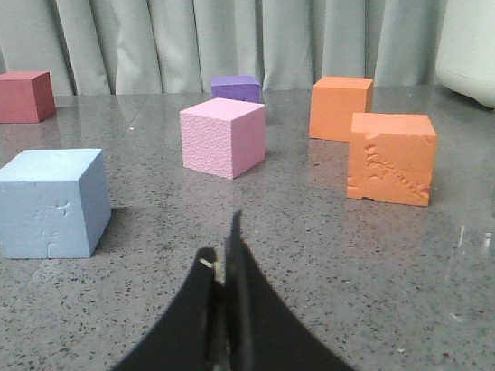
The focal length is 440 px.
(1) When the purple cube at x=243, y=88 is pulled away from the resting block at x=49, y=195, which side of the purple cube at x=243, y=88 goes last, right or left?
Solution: left
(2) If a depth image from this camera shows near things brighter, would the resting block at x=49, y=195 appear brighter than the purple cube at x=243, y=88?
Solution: yes
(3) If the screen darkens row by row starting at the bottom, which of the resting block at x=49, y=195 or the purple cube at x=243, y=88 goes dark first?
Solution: the resting block
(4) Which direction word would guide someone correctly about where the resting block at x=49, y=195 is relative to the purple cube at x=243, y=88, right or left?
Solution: left
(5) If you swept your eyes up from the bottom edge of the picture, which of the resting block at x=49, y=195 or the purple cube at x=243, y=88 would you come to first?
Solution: the resting block
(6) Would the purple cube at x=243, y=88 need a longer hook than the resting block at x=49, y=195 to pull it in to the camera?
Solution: yes
